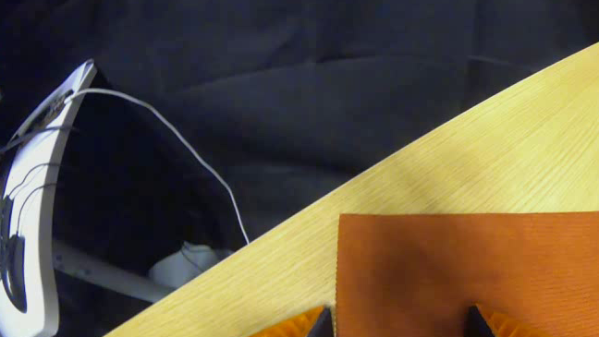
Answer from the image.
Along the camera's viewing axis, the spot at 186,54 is 48 centimetres out.
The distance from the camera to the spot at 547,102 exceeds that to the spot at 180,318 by 3 centimetres.
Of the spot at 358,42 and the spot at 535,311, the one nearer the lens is the spot at 535,311.
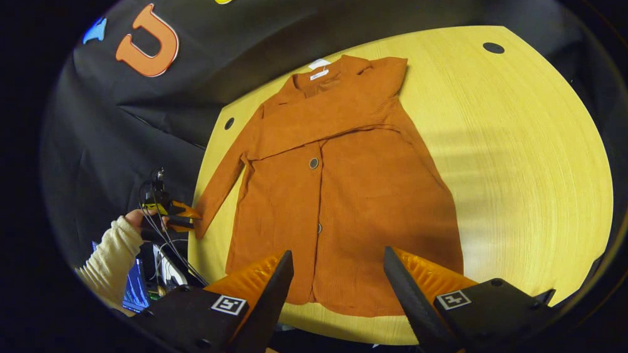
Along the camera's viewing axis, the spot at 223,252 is 47 centimetres out.
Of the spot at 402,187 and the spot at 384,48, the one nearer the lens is the spot at 402,187.
